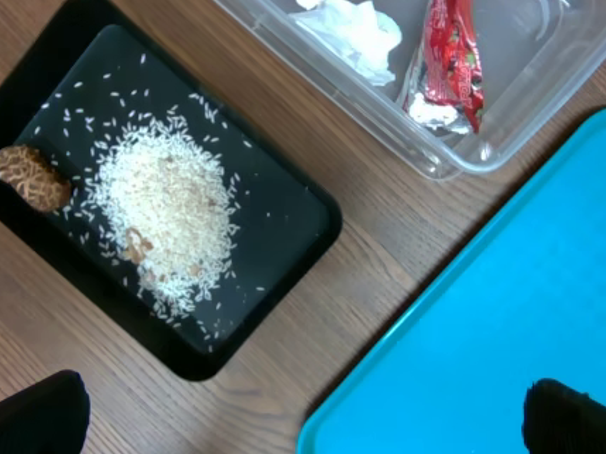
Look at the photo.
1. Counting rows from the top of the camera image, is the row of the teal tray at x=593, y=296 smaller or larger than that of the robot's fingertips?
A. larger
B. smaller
B
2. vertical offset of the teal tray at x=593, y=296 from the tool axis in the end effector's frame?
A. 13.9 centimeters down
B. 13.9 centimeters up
A
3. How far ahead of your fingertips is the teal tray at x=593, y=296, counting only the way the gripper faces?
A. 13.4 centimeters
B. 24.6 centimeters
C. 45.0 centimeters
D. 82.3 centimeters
B
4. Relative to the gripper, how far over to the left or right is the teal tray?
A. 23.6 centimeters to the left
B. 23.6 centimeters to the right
B
